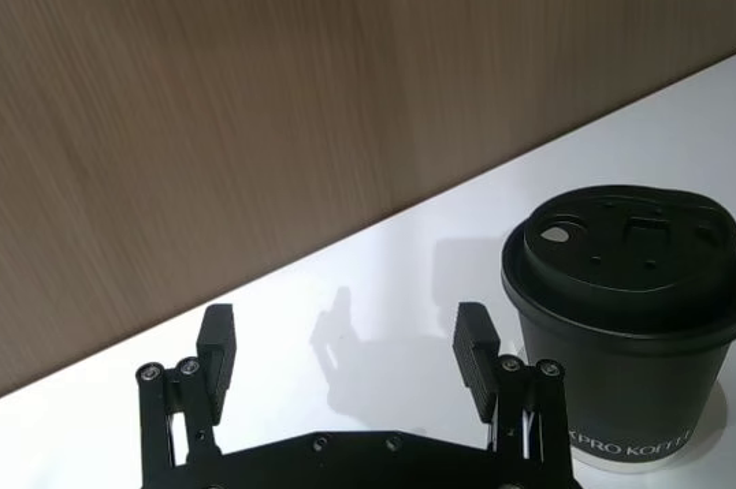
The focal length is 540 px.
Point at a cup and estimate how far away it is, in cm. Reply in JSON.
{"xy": [632, 283], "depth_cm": 17.9}
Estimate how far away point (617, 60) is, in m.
0.508
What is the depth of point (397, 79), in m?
0.409
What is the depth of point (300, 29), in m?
0.360
